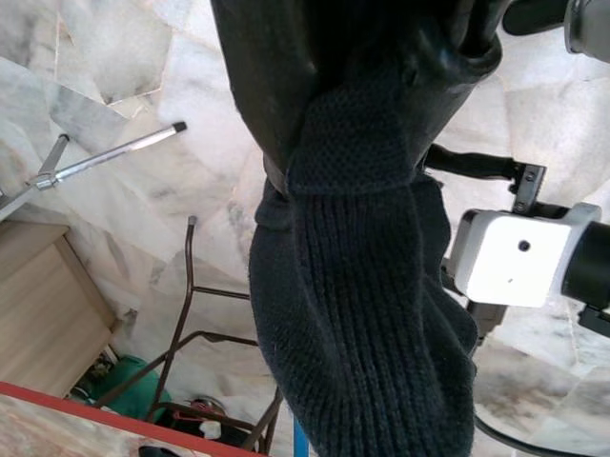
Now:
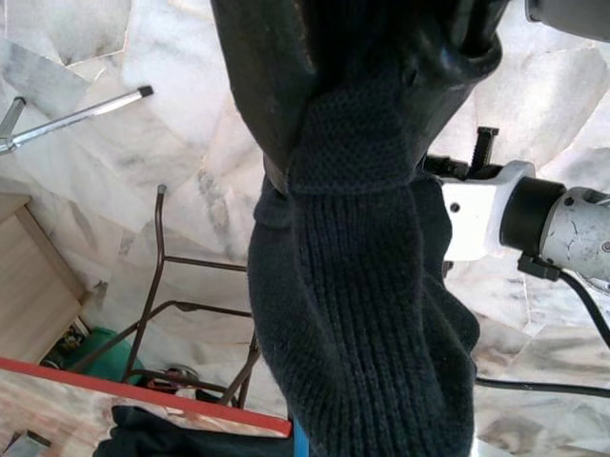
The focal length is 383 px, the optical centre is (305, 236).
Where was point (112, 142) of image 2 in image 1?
[147, 175]
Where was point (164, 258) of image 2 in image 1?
[193, 288]
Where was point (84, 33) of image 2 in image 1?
[124, 75]
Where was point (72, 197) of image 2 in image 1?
[108, 227]
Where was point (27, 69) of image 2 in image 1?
[72, 108]
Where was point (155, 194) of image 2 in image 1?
[186, 225]
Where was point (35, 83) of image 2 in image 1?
[79, 121]
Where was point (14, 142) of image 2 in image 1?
[57, 177]
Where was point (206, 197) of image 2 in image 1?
[235, 228]
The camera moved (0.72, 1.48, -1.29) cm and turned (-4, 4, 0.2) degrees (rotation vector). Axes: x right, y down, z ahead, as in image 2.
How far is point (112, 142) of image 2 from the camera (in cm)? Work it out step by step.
Same point in image 1: (147, 175)
Lens distortion: small
Corrected for the turn = (147, 175) rotated by (4, -4, -0.2) degrees = (112, 145)
Shift in y = 145 − 142 = 3 px, too small to triangulate
Estimated depth ≈ 112.9 cm
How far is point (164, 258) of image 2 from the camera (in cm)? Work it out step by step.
Same point in image 1: (193, 288)
Lens distortion: small
Corrected for the turn = (193, 288) rotated by (4, -4, -0.2) degrees = (164, 262)
Shift in y = 262 − 258 = 4 px, too small to triangulate
Estimated depth ≈ 120.2 cm
